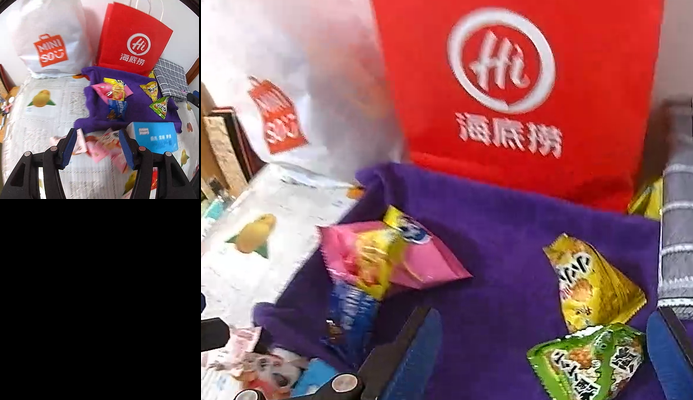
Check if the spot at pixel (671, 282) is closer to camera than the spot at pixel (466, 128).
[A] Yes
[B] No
A
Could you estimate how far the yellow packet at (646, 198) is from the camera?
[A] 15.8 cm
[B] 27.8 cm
B
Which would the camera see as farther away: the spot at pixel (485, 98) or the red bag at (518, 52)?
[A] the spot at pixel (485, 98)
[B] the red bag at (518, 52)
A
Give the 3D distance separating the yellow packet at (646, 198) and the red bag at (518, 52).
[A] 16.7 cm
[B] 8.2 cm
A
